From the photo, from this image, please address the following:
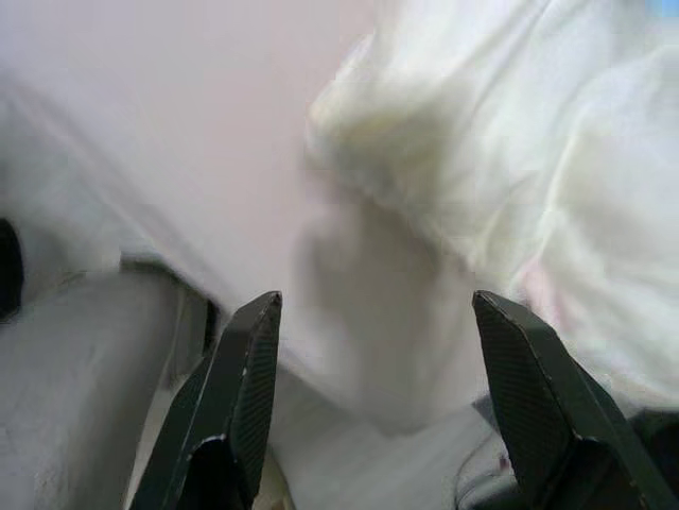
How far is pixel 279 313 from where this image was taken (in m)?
0.109

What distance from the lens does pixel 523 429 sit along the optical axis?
8.1cm

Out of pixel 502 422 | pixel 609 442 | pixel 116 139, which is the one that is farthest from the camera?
pixel 116 139

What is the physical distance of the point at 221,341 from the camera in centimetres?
8.4

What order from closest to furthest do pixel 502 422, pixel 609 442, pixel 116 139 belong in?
pixel 609 442 < pixel 502 422 < pixel 116 139

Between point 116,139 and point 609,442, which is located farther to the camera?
point 116,139

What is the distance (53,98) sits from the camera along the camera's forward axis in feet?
0.634

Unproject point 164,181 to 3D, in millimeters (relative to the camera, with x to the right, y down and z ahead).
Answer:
(-86, -33, 211)

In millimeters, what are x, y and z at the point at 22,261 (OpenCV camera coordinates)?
(-434, 18, 585)

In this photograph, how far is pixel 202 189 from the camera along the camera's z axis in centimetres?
21.2

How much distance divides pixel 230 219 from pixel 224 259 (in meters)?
0.023

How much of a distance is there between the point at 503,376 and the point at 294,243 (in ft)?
0.485

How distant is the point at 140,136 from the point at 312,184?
0.277ft

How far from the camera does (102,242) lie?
0.596 m

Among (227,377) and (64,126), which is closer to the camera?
(227,377)

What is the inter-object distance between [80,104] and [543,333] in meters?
0.211

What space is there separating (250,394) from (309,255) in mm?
152

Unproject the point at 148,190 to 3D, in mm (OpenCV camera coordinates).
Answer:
(-96, -29, 214)

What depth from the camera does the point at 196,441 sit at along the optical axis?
65 mm

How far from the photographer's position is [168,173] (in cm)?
20.9

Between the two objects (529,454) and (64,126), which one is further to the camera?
(64,126)

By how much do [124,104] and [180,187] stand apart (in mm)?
44

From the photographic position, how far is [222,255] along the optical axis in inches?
8.82
